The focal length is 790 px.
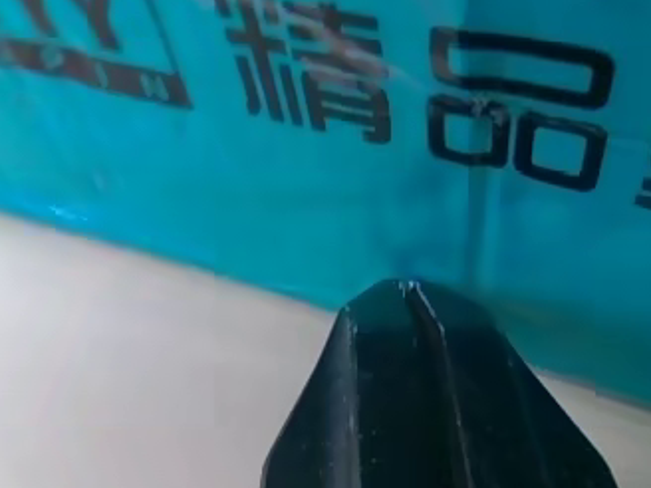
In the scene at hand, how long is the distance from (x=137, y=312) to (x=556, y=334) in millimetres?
73

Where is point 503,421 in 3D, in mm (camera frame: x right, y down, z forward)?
(16, 16, 69)

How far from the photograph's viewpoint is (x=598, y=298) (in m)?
0.096

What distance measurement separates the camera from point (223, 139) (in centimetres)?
10.3

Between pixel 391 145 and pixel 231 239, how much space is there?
0.040m

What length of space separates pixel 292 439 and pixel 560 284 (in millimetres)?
44

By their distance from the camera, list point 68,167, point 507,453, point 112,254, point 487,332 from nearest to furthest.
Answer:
point 507,453 → point 487,332 → point 68,167 → point 112,254

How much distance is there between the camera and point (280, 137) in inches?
3.84

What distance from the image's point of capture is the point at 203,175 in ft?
0.365

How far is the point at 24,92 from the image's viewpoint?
0.377 ft

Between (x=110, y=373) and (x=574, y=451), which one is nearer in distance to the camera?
(x=574, y=451)

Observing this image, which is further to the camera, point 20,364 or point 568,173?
point 20,364

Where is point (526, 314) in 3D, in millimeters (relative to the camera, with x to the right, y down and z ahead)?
(27, 10, 105)

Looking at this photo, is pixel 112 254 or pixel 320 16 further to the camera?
pixel 112 254

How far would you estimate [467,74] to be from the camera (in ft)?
0.259

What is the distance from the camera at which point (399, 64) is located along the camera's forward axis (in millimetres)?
81

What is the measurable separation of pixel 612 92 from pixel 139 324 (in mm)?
92

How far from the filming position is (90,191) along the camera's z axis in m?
0.129

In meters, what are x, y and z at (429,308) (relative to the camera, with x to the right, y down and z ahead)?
(0.012, 0.007, 0.089)

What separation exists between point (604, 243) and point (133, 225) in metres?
0.078

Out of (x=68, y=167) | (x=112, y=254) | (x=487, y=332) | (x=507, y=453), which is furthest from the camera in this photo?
(x=112, y=254)

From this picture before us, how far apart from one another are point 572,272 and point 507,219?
1.1 cm

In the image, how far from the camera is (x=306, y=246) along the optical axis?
114mm
